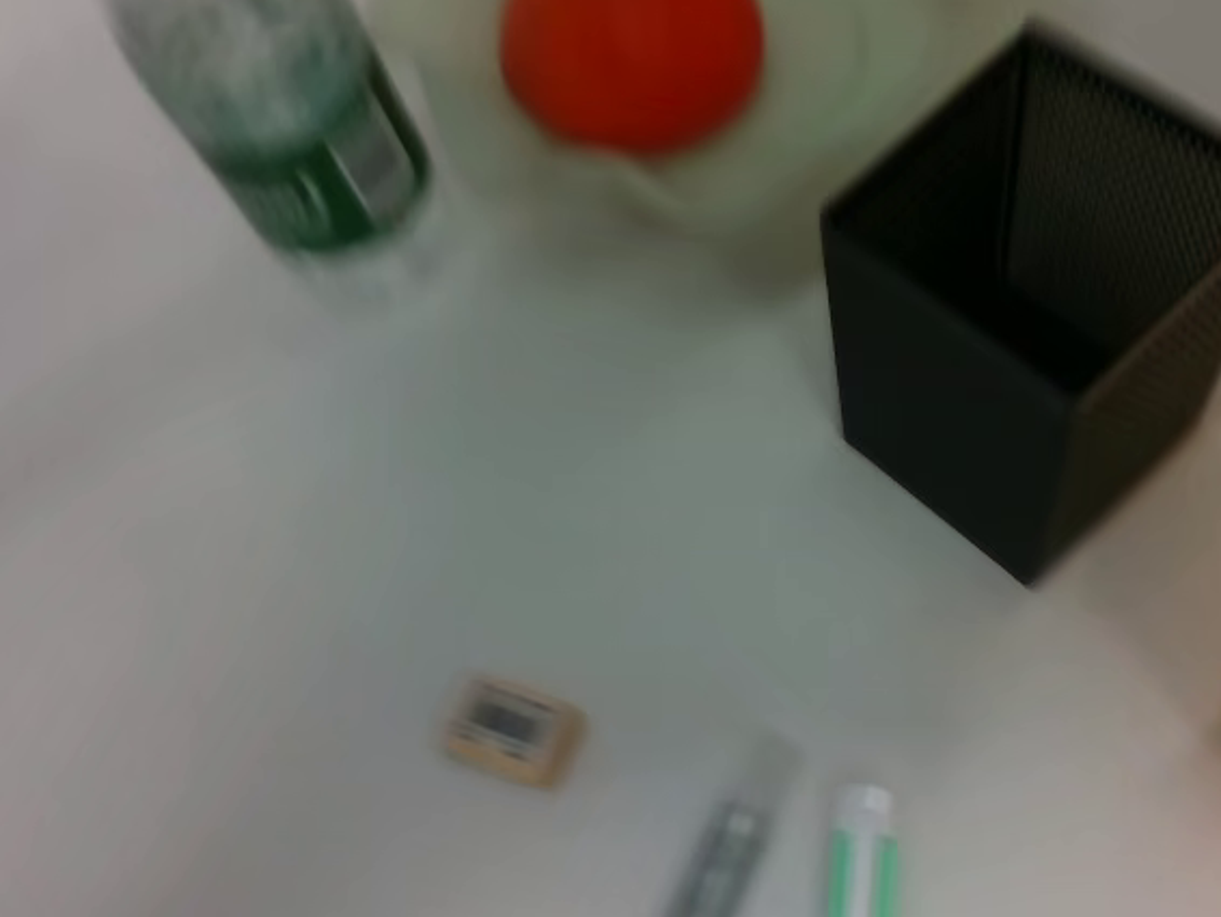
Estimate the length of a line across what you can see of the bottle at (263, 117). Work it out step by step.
Physical size ≈ 5.6 cm
Endpoints: (197, 153), (376, 56)
Size in pixels = √((376 − 197)² + (153 − 56)²) = 204 px
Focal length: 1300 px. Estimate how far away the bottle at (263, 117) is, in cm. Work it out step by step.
Distance = focal length × physical size ÷ size in pixels = 1300 × 5.6 ÷ 204 = 35.7 cm
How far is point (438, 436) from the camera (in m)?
0.39
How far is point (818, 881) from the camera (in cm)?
32.1
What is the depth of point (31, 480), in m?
0.40
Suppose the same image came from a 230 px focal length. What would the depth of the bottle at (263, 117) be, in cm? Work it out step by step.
Distance = focal length × physical size ÷ size in pixels = 230 × 5.6 ÷ 204 = 6.3 cm
